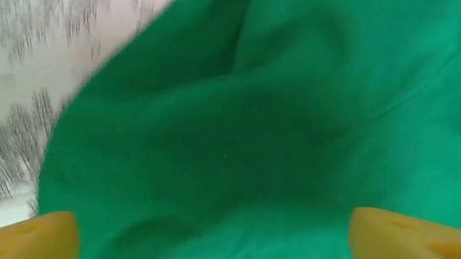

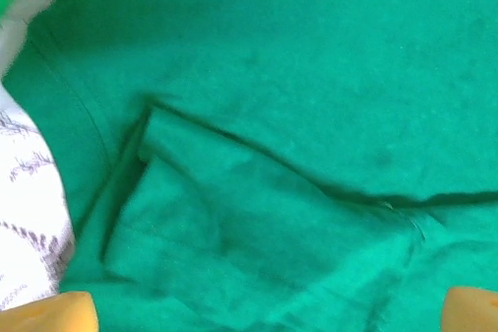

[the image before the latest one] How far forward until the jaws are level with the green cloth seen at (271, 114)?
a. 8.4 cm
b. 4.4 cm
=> b. 4.4 cm
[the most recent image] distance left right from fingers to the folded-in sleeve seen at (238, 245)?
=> Left 1.3 cm
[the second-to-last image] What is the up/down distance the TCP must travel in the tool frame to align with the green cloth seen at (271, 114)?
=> Up 1.3 cm
